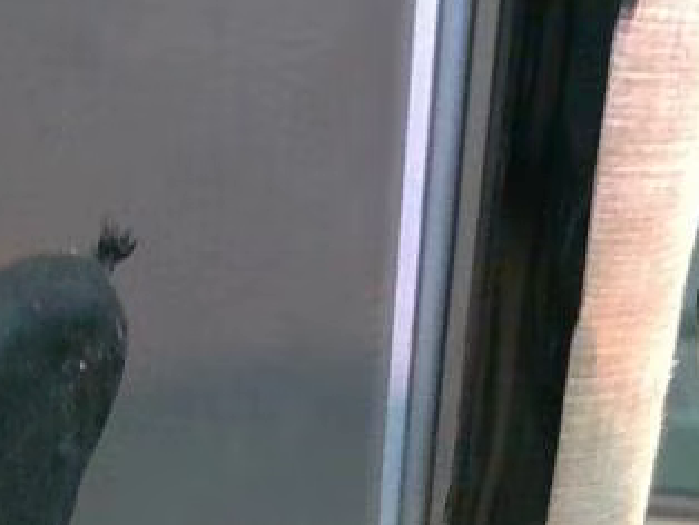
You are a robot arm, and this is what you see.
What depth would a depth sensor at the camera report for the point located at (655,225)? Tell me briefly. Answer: 136 millimetres, roughly.
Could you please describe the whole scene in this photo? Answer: A dark, rounded object with a small black tuft at its top stands at the left in front of a plain grey surface. Pale and grey upright bands edge that surface, followed by a dark strip. A peach-coloured strip runs up the right side.
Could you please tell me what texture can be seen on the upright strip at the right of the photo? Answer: It has fine lines running across it.
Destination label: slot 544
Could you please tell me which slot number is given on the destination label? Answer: Slot 544
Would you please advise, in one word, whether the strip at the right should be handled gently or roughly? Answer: Gently
